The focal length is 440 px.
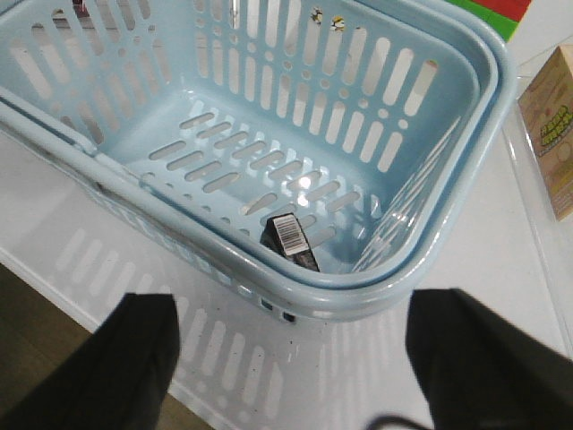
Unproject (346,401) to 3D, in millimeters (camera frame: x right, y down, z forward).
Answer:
(49, 155, 350)

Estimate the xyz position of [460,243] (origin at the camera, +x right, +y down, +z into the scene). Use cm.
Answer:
(16.9, 3.7, 42.4)

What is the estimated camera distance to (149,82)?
434 millimetres

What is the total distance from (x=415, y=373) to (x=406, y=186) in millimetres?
272

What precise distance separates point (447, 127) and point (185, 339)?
0.26 metres

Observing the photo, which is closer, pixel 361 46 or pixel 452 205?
pixel 452 205

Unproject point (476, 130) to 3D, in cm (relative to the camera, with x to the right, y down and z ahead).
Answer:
(10.9, -4.2, 25.0)

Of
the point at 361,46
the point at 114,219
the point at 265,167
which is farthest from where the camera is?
the point at 265,167

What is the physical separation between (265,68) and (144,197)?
239 mm

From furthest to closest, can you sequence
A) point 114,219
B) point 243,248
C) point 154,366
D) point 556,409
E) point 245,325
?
point 114,219, point 245,325, point 243,248, point 154,366, point 556,409

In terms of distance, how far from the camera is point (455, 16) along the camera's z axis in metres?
0.29

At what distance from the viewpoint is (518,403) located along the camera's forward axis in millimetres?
75

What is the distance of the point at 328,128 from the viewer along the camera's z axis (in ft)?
1.38

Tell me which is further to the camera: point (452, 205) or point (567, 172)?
point (567, 172)

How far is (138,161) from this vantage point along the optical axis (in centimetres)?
43.6

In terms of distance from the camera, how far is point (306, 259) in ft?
1.11

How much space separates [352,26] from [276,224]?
0.16 meters

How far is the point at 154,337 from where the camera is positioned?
9.0 cm

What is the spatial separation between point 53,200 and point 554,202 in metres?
0.48

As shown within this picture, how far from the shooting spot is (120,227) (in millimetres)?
408

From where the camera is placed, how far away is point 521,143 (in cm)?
48.4

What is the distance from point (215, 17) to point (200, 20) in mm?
20

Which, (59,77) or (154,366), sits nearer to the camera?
(154,366)
